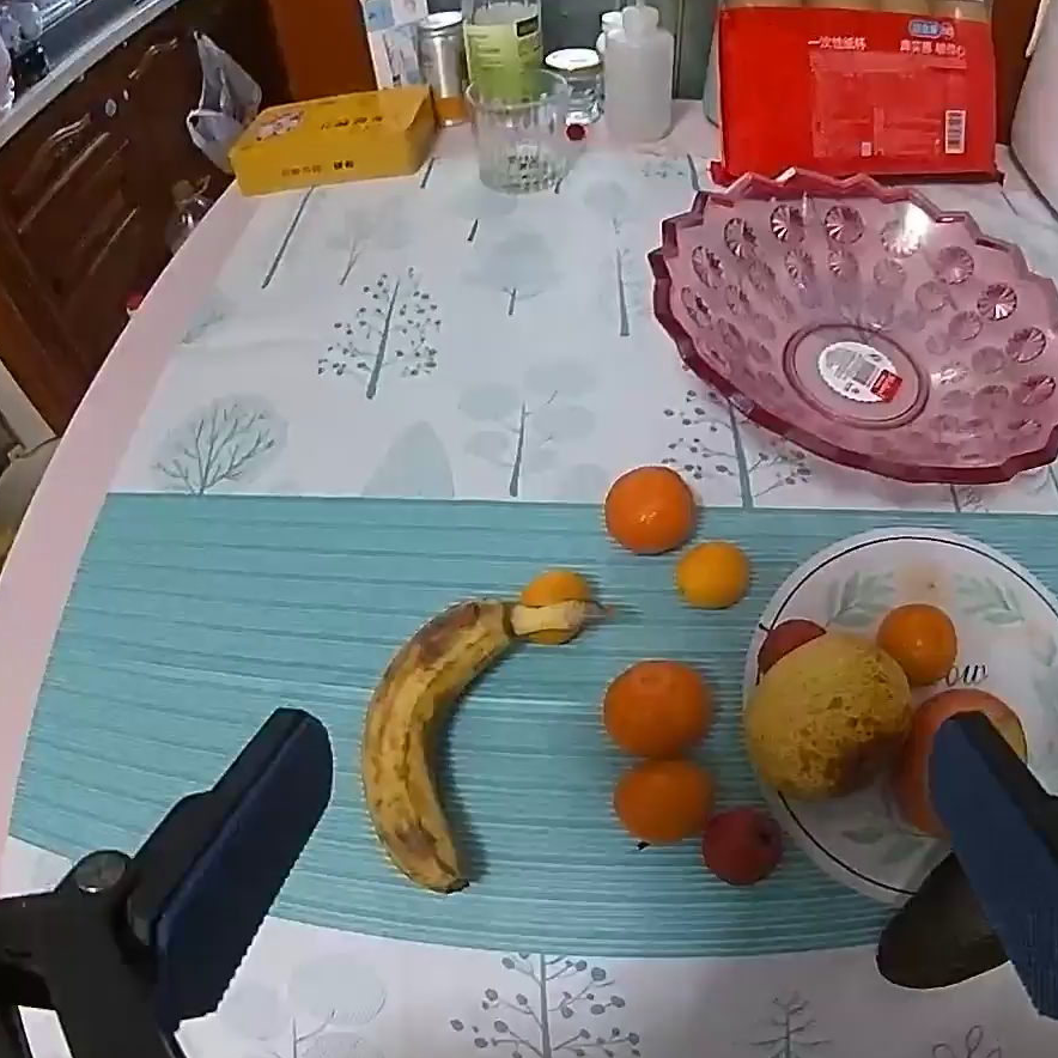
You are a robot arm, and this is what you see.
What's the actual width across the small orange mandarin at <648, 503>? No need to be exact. 4 centimeters
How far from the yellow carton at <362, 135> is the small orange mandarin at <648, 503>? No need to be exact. 45 centimeters
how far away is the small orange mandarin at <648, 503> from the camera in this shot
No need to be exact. 35 centimeters
